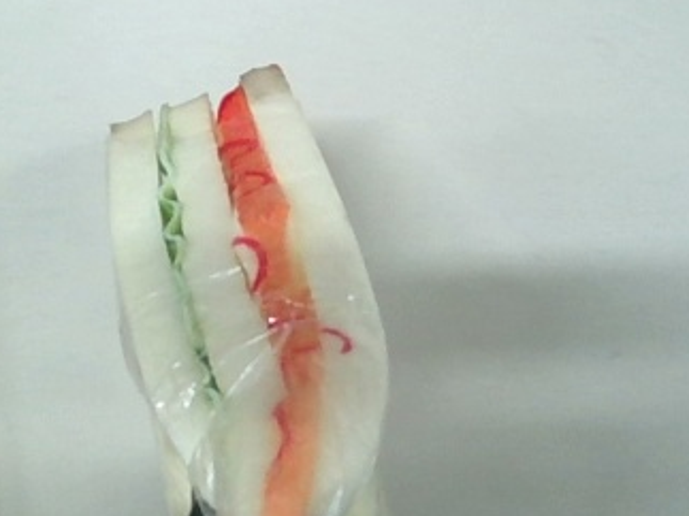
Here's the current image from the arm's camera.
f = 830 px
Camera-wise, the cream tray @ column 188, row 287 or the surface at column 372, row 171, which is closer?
Can't see any cream tray.

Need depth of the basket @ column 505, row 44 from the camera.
No basket visible.

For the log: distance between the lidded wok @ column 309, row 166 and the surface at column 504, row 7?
Not found.

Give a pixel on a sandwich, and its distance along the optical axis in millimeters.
column 254, row 316, 153 mm

